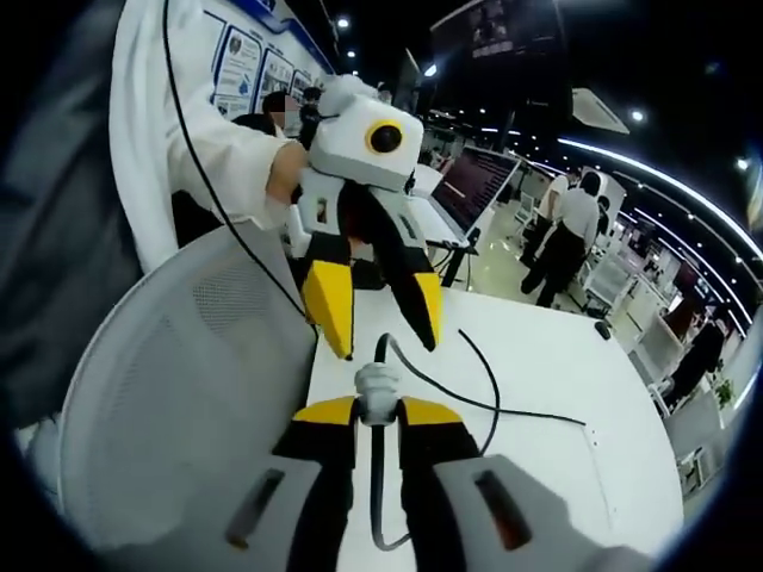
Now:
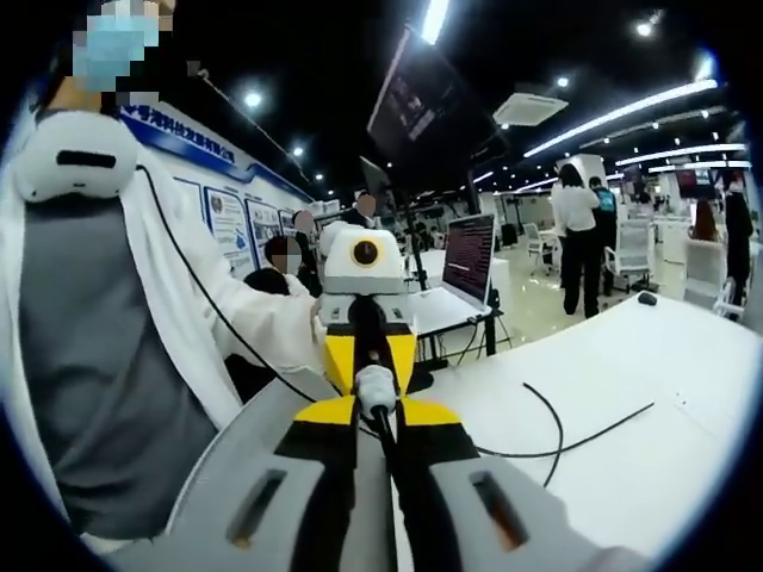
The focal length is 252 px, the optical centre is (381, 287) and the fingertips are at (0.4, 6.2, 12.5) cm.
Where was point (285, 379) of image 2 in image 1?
[234, 228]
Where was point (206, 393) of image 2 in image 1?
[141, 224]
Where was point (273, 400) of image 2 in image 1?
[214, 252]
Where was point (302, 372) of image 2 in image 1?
[246, 223]
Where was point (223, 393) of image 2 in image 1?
[160, 226]
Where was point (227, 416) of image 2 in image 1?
[157, 253]
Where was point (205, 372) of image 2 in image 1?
[148, 198]
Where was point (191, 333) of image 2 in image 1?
[145, 150]
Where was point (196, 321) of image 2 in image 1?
[154, 138]
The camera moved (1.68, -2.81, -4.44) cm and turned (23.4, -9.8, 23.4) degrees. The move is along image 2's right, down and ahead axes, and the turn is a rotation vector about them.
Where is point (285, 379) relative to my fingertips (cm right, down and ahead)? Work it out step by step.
In image 1: (234, 228)
Lens distortion: too large to triangulate
Depth by eye ≈ 31.7 cm
Right of the camera ≈ -13.5 cm
Down from the camera ≈ 12.9 cm
Offset = (right, down, depth) − fingertips = (-13.5, 12.9, 31.7) − (0.4, 6.2, 12.5) = (-13.9, 6.7, 19.2) cm
Between the fingers? no
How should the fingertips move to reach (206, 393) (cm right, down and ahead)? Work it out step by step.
In image 1: (141, 224)
Lens distortion: too large to triangulate
Depth by eye ≈ 20.6 cm
Right of the camera ≈ -19.0 cm
Down from the camera ≈ 11.6 cm
Offset = (right, down, depth) − fingertips = (-19.0, 11.6, 20.6) − (0.4, 6.2, 12.5) = (-19.4, 5.4, 8.1) cm
Between the fingers? no
